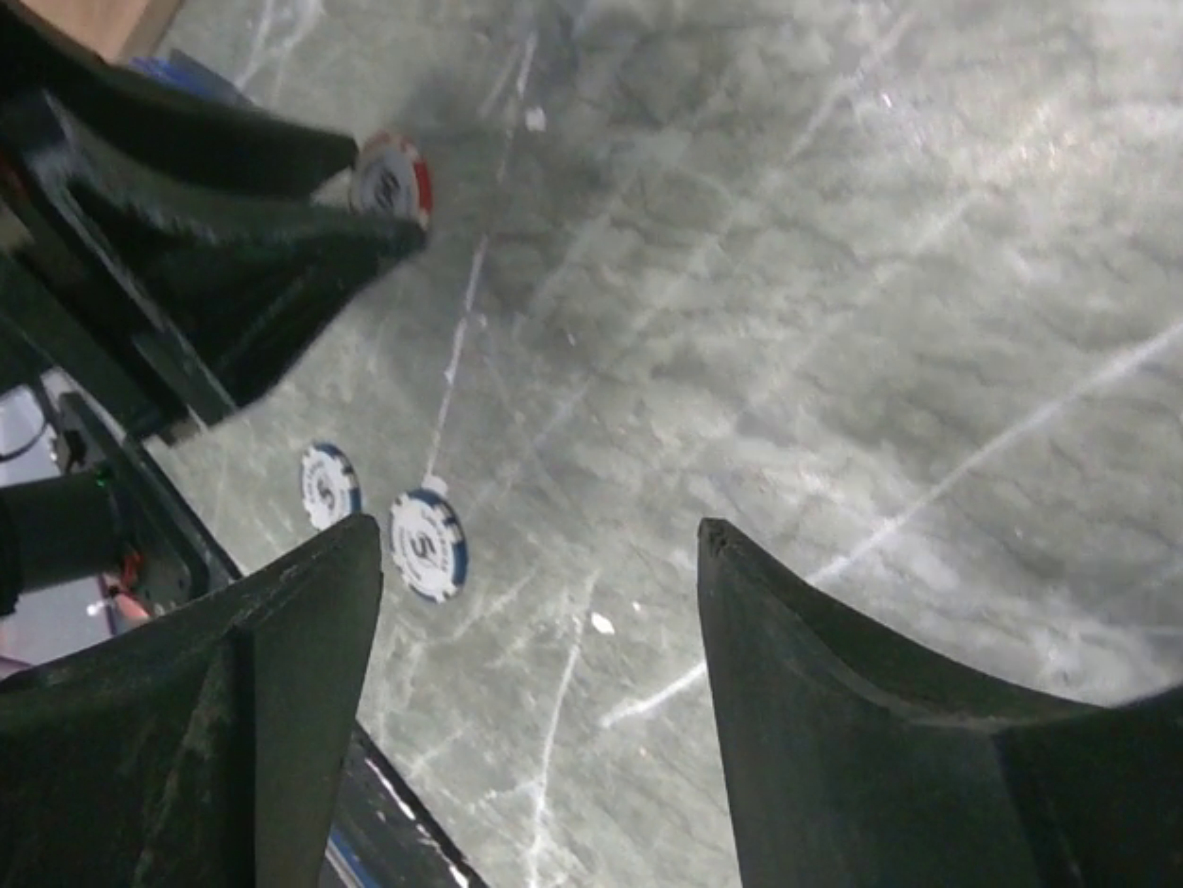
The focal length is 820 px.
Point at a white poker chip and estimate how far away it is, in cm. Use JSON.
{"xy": [426, 529], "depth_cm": 28.5}
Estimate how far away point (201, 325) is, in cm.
22.1
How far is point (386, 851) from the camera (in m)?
0.346
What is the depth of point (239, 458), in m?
0.385
